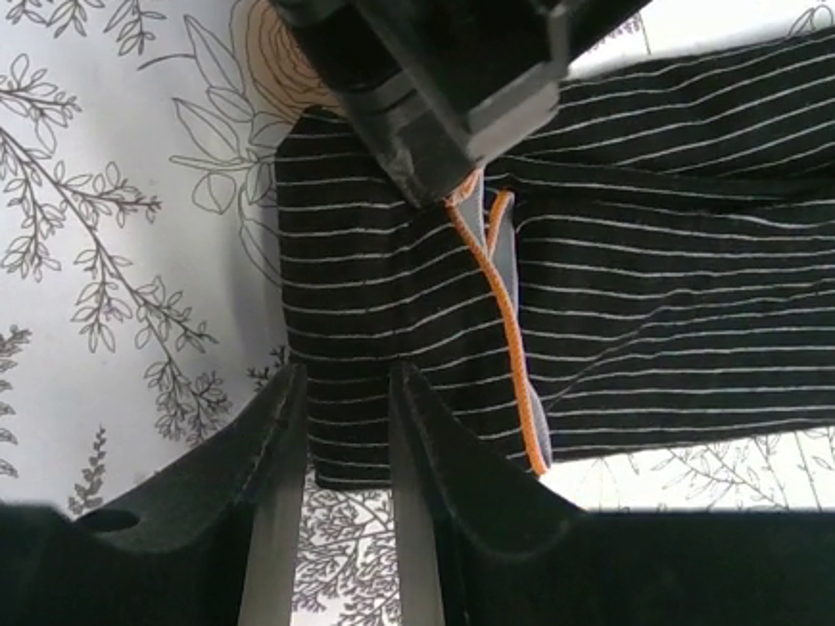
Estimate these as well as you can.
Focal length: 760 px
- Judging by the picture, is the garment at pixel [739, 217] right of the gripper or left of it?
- Right.
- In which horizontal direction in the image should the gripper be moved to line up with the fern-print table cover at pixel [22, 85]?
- Left.
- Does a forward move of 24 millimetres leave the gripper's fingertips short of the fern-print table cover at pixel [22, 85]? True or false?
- True.
